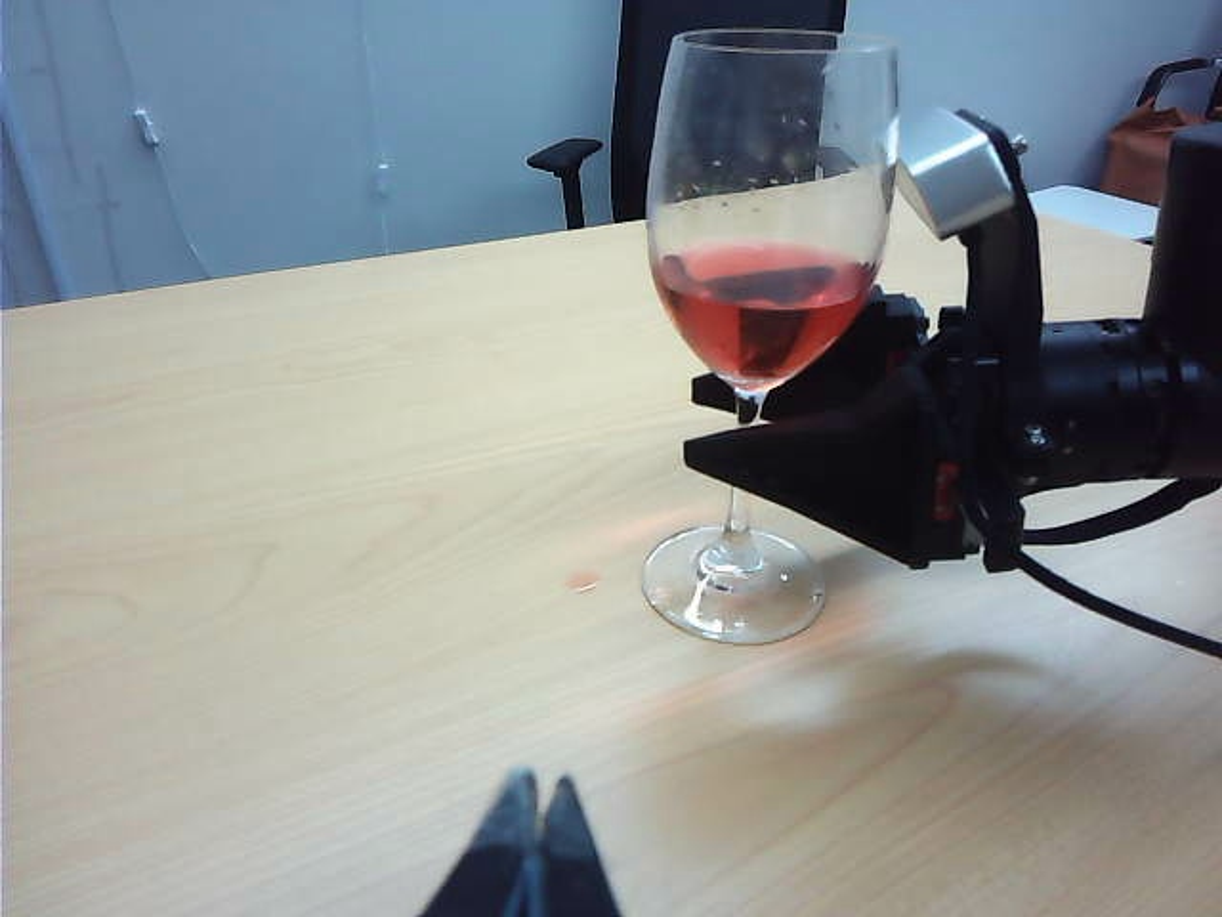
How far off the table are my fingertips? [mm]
roughly 146 millimeters

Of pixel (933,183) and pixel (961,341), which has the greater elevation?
pixel (933,183)

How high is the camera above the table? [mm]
roughly 228 millimeters

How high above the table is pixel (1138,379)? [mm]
roughly 113 millimeters

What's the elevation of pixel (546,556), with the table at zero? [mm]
roughly 0 millimeters

